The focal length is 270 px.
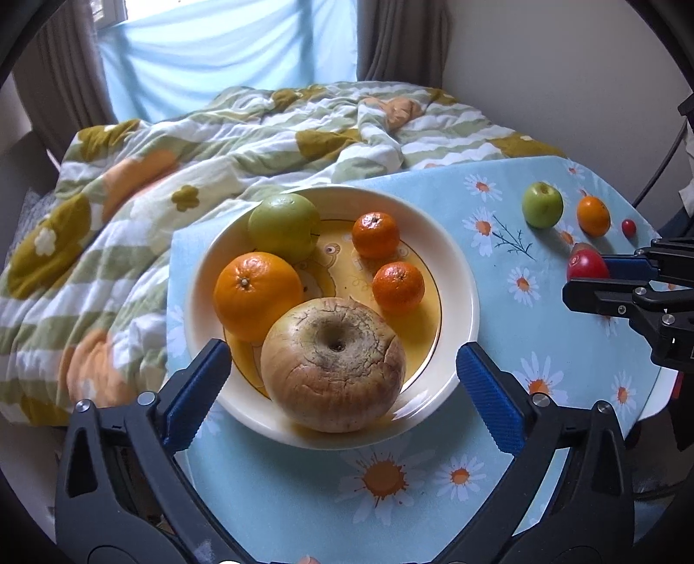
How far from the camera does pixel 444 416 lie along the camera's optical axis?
149mm

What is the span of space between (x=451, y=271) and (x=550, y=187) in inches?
7.32

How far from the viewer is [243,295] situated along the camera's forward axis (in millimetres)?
143

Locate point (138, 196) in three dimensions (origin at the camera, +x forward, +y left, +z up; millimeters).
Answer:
(487, 498, 165)

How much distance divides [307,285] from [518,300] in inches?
7.22

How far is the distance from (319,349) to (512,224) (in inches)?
10.15

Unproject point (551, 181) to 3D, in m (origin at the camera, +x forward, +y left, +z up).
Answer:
(0.319, -0.331, 0.134)

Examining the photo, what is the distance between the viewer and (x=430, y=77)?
1.144 meters

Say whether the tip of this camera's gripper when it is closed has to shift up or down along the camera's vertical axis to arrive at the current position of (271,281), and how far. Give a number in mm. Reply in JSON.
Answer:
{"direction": "up", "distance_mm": 25}

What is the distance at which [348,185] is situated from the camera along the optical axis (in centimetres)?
22.6

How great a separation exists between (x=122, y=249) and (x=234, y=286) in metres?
0.493

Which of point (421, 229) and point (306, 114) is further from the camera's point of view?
point (306, 114)

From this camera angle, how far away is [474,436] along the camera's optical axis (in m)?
0.138

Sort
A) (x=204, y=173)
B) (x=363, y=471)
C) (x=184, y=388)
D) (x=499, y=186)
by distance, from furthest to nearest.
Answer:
(x=204, y=173)
(x=499, y=186)
(x=363, y=471)
(x=184, y=388)

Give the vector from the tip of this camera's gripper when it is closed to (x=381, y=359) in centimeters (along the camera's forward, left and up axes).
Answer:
(-1.9, -1.6, -0.7)

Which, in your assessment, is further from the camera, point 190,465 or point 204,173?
point 204,173

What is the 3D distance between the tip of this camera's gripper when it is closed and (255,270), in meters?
0.064

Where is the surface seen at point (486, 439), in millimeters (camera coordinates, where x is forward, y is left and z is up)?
(135, -97, -120)

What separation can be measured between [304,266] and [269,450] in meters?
0.141

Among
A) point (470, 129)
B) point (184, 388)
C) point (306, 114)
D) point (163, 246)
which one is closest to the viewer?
point (184, 388)

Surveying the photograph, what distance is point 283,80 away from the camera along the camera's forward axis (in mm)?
1126

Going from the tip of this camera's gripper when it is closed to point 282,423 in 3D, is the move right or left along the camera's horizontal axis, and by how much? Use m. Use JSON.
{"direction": "left", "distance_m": 0.034}

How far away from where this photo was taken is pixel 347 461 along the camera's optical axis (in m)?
0.133

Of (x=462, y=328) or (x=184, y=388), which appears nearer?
(x=184, y=388)

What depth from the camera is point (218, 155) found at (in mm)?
639

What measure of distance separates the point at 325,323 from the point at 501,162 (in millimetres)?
374

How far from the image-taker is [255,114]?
0.802 metres
